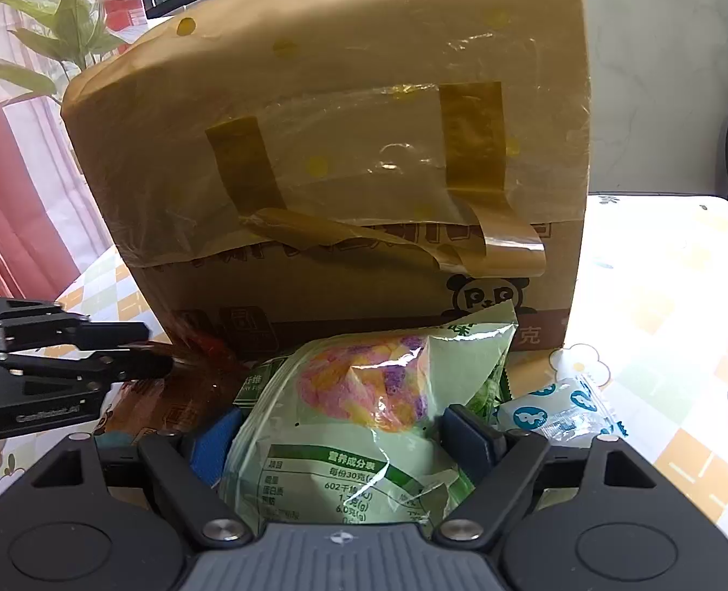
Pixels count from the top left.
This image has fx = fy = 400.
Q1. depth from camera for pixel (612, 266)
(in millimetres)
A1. approx. 303 millimetres

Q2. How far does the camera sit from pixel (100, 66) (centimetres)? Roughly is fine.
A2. approx. 17 centimetres

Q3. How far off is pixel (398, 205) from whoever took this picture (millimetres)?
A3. approx. 194 millimetres

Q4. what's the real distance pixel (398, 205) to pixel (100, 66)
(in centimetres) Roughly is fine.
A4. approx. 19 centimetres

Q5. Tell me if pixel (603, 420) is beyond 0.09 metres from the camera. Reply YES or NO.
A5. YES

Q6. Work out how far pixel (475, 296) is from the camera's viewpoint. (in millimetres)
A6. approx. 227 millimetres

